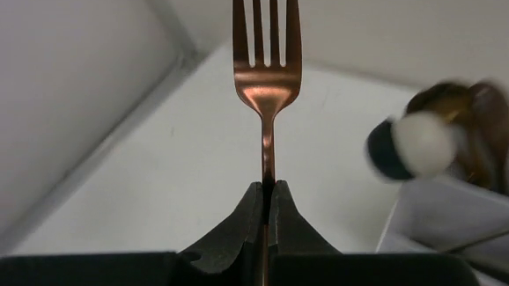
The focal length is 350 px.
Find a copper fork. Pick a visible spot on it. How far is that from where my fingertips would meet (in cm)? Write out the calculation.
Where the fingertips would meet: pixel (271, 189), depth: about 14.9 cm
Copper fork: pixel (267, 88), depth: about 13.2 cm
Ahead = object depth - fingertip depth = 13.2 - 14.9 = -1.7 cm
Right of the fingertips: about -0.1 cm
Down from the fingertips: about -4.0 cm
Total distance = sqrt(ahead^2 + right^2 + down^2) = sqrt((-1.7)^2 + (-0.1)^2 + (-4.0)^2) = 4.3 cm
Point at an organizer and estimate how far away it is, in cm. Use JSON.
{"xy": [441, 211], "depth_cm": 27.9}
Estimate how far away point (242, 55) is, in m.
0.132
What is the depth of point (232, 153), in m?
0.511
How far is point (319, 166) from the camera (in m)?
0.449
